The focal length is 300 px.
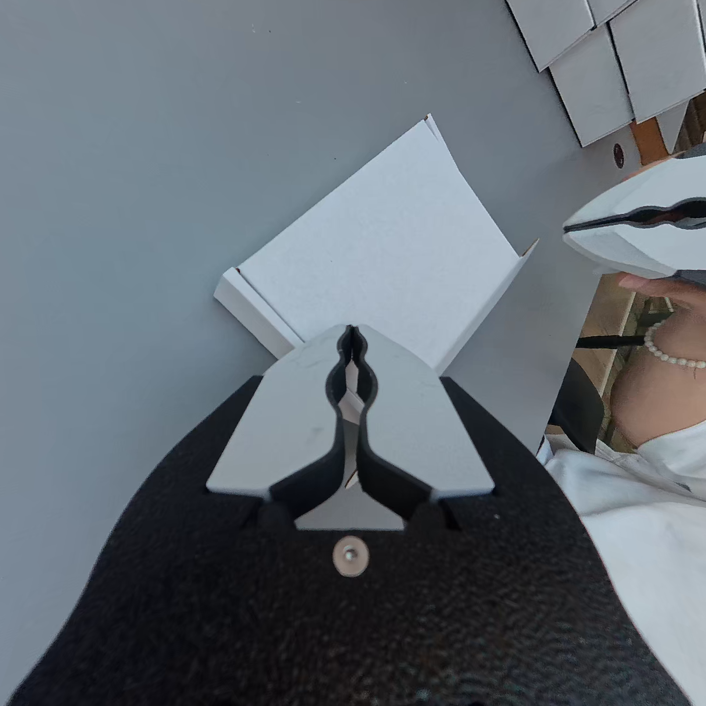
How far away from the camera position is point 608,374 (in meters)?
2.123

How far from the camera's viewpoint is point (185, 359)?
157 millimetres

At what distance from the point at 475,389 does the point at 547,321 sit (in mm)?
143

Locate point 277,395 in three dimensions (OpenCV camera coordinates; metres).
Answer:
(-0.022, 0.012, 0.087)

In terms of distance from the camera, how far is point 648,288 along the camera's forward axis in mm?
192

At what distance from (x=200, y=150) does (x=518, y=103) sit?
0.339 metres

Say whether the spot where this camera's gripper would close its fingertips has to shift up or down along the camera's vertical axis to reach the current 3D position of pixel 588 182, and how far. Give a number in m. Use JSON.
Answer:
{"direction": "up", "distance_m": 0.214}

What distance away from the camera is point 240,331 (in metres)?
0.172

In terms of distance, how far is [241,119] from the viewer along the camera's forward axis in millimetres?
175

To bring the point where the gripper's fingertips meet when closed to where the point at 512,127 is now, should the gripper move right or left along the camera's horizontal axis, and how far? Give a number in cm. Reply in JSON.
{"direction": "right", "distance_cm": 16.7}

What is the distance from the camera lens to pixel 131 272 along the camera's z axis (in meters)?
0.147

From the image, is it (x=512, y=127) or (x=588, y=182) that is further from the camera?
(x=588, y=182)

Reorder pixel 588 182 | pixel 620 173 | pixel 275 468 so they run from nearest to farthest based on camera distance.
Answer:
pixel 275 468 → pixel 588 182 → pixel 620 173

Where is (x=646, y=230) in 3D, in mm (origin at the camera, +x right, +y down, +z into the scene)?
(149, -62, 150)

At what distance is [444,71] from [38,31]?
0.276 metres

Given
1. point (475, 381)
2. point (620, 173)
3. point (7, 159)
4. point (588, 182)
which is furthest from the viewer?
point (620, 173)

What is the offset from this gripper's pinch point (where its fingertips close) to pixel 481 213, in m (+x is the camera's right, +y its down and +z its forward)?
(0.083, -0.079, 0.047)

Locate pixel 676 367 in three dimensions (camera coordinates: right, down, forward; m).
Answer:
(0.304, 0.014, 0.279)

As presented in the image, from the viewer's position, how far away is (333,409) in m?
0.082

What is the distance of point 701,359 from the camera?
259 mm

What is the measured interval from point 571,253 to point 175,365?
1.444 feet

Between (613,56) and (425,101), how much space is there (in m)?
0.235

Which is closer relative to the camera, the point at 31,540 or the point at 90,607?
the point at 90,607

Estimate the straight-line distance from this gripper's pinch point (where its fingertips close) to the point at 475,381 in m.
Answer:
0.177

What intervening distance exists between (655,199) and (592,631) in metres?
0.198

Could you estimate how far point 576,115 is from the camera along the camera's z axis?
359 millimetres

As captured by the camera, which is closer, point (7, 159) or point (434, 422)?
point (434, 422)
